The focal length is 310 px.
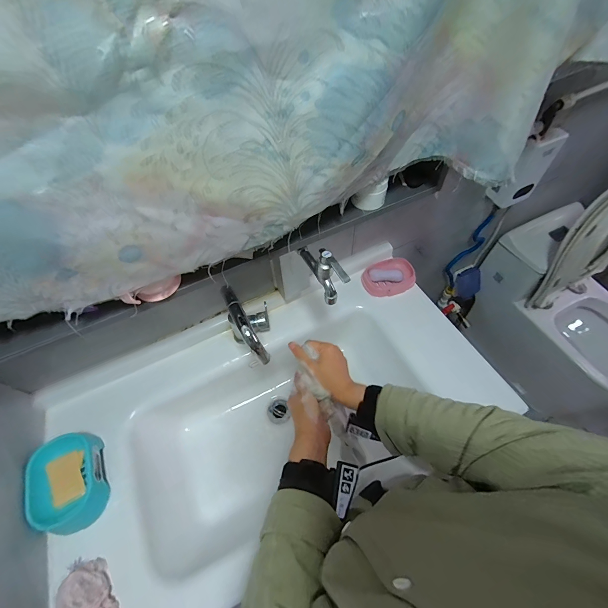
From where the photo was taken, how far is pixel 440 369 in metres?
0.706

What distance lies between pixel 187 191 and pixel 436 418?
0.428 metres

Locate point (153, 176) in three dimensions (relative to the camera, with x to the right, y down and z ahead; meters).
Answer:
(-0.151, -0.128, 0.313)

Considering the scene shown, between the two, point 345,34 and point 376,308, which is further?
point 376,308

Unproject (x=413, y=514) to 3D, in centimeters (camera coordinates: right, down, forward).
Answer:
(12.4, 23.8, 35.4)

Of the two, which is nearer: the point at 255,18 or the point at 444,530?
the point at 255,18

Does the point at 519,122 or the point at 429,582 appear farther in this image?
the point at 519,122

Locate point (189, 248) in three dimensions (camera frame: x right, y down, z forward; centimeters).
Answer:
(-14.0, -6.8, 38.4)

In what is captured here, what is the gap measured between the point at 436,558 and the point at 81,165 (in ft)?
1.561

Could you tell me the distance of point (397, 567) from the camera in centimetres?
28.1

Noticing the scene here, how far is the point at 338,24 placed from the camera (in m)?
0.286

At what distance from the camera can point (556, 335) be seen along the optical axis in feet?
3.714

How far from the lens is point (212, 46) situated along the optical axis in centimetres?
26.1

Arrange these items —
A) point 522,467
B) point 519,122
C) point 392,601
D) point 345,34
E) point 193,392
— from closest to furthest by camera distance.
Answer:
point 392,601 → point 345,34 → point 522,467 → point 519,122 → point 193,392

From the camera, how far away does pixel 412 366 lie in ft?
2.366

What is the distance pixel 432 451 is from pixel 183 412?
1.795 feet

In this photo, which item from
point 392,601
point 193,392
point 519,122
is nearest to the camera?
point 392,601

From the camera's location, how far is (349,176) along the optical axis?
411mm

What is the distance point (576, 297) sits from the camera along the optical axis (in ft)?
3.810

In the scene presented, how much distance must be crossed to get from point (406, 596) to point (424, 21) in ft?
1.680

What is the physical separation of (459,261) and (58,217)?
4.040ft

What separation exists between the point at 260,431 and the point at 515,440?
22.41 inches

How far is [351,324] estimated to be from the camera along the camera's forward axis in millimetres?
785
